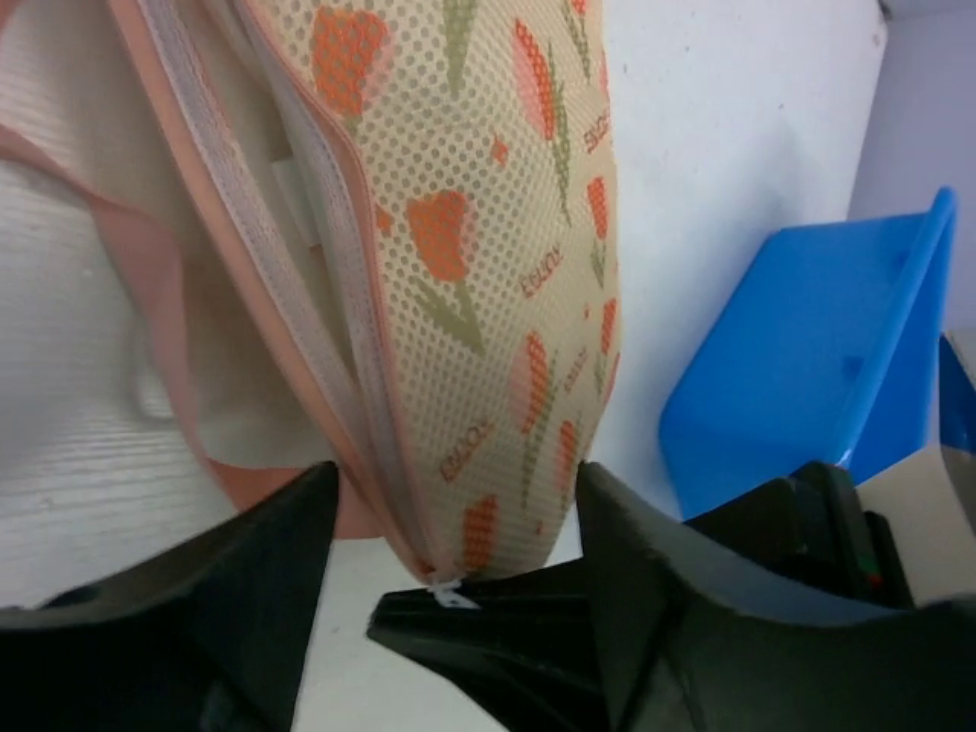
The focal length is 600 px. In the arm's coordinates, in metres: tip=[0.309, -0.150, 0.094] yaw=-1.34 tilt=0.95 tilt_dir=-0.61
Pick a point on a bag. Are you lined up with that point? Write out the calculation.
Bag: pixel (398, 171)
Where the gripper would land, going straight down: (457, 466)
Offset right in the image: about -0.011 m
Offset up in the image: about 0.070 m
Image right, in the arm's axes = (cos(yaw), sin(yaw)) = (cos(-1.34), sin(-1.34)) = (0.229, -0.973)
Image up, in the arm's axes = (-sin(yaw), cos(yaw)) = (0.973, 0.229)
Move = offset right * image right + offset up * image up = -0.011 * (0.229, -0.973) + 0.070 * (0.973, 0.229) = (0.066, 0.027) m
Goal = tip + move = (0.309, -0.150) + (0.066, 0.027) = (0.375, -0.123) m
Length of the move = sqrt(0.066^2 + 0.027^2) = 0.071 m
Lined up (within 0.02 m)? 0.071 >= 0.02, so no
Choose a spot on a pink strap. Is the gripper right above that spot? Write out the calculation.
Pink strap: pixel (144, 250)
Where the gripper would land, going straight down: (457, 466)
Offset right in the image: about -0.040 m
Offset up in the image: about 0.052 m
Image right, in the arm's axes = (cos(yaw), sin(yaw)) = (cos(-1.34), sin(-1.34)) = (0.229, -0.973)
Image up, in the arm's axes = (-sin(yaw), cos(yaw)) = (0.973, 0.229)
Move = offset right * image right + offset up * image up = -0.040 * (0.229, -0.973) + 0.052 * (0.973, 0.229) = (0.041, 0.051) m
Goal = tip + move = (0.309, -0.150) + (0.041, 0.051) = (0.350, -0.099) m
Length of the move = sqrt(0.041^2 + 0.051^2) = 0.065 m
Lined up (within 0.02 m)? 0.065 >= 0.02, so no
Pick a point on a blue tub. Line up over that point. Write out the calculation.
Blue tub: pixel (815, 365)
Where the gripper would land, going straight down: (457, 466)
Offset right in the image: about 0.315 m
Offset up in the image: about -0.032 m (measured parallel to the ground, though from here the point appears above the landing spot)
Image right, in the arm's axes = (cos(yaw), sin(yaw)) = (cos(-1.34), sin(-1.34)) = (0.229, -0.973)
Image up, in the arm's axes = (-sin(yaw), cos(yaw)) = (0.973, 0.229)
Move = offset right * image right + offset up * image up = 0.315 * (0.229, -0.973) + (-0.032) * (0.973, 0.229) = (0.041, -0.314) m
Goal = tip + move = (0.309, -0.150) + (0.041, -0.314) = (0.350, -0.464) m
Length of the move = sqrt(0.041^2 + (-0.314)^2) = 0.317 m
Lined up before moving (within 0.02 m)? 0.317 >= 0.02, so no
